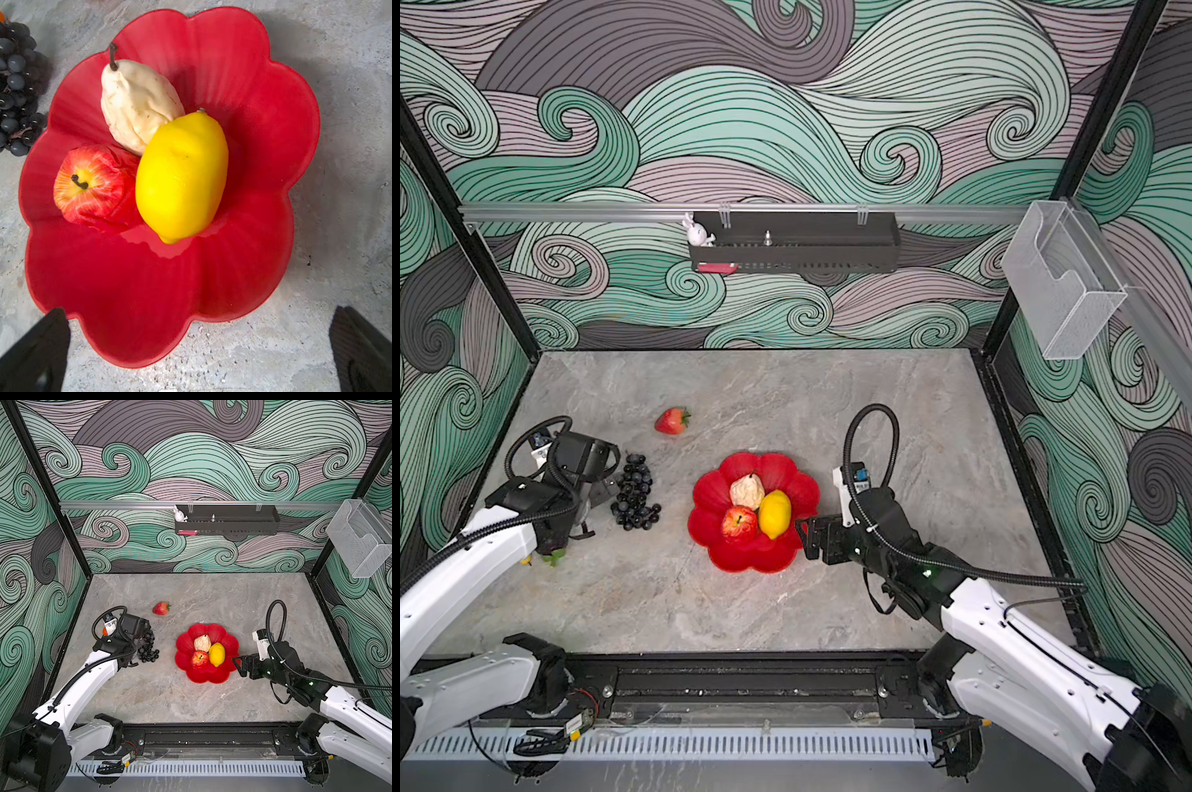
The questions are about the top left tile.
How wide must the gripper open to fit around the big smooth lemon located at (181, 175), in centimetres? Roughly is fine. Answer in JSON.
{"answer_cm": 6}
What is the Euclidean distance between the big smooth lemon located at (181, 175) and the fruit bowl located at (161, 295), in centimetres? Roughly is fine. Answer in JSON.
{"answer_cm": 8}
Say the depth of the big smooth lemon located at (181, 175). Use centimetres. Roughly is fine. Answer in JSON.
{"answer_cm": 20}
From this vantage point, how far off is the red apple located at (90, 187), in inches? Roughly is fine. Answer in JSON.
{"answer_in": 9}
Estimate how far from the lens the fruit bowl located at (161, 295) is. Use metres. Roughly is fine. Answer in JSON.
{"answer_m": 0.21}
